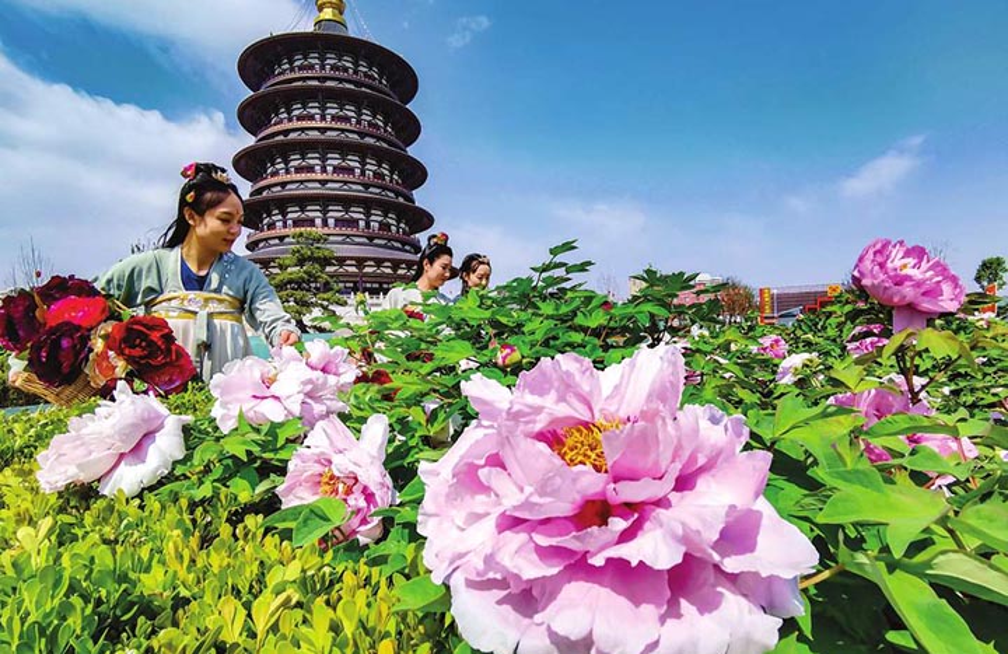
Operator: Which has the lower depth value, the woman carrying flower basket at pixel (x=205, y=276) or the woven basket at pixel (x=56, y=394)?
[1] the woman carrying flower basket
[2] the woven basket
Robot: [2]
